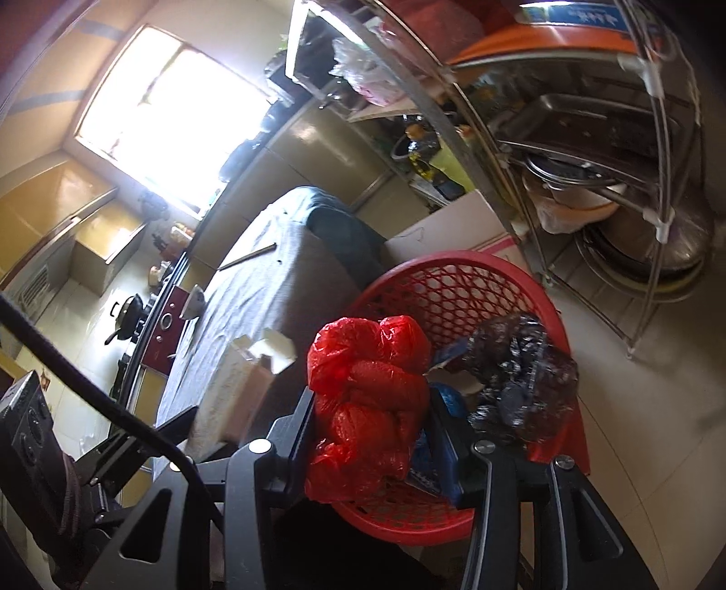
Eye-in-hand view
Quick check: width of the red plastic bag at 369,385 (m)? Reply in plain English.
The red plastic bag at 369,385 has a width of 0.042 m.

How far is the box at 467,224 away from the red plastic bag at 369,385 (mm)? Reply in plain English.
Going straight from the box at 467,224 to the red plastic bag at 369,385 covers 391 mm.

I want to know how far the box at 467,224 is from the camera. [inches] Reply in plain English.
The z-distance from the camera to the box at 467,224 is 16.0 in.

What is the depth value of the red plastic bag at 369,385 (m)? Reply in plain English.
In camera coordinates, the red plastic bag at 369,385 has a depth of 0.096 m.

